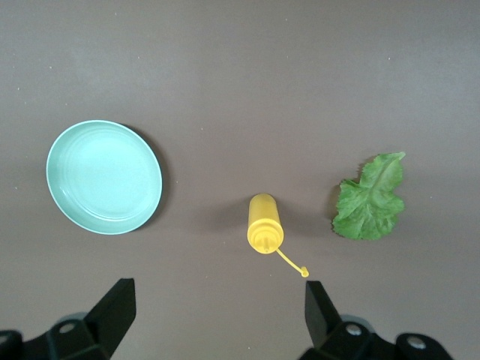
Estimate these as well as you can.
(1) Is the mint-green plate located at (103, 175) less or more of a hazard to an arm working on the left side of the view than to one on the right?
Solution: more
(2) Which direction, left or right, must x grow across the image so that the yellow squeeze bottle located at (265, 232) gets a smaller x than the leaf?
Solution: right
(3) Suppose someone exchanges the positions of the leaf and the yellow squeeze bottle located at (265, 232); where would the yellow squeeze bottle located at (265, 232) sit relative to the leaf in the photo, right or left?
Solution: right
